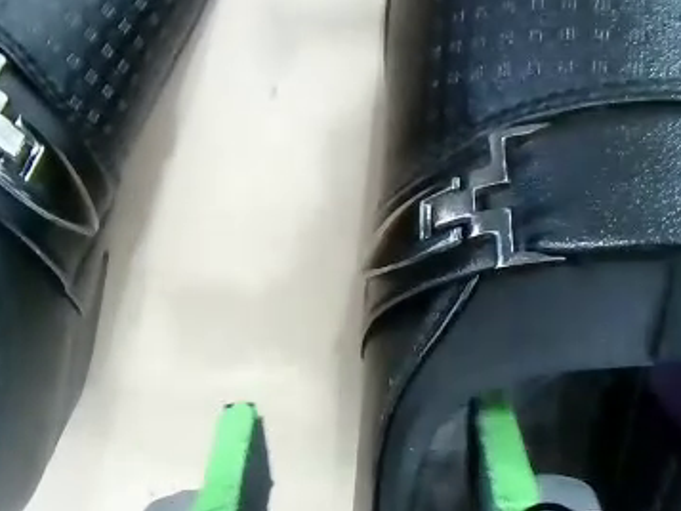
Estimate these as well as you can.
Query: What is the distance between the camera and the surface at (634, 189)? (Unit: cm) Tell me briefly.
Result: 9.4 cm.
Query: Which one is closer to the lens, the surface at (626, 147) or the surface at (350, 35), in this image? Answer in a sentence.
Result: The surface at (626, 147) is closest.
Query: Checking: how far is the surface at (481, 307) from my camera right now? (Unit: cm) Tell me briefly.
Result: Around 10.4 cm.
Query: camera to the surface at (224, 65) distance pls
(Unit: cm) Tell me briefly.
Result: Maybe 17.4 cm.
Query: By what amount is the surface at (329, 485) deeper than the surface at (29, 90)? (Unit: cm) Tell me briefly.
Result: 10.1 cm farther.
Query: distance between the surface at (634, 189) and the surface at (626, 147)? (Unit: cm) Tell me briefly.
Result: ~0.7 cm
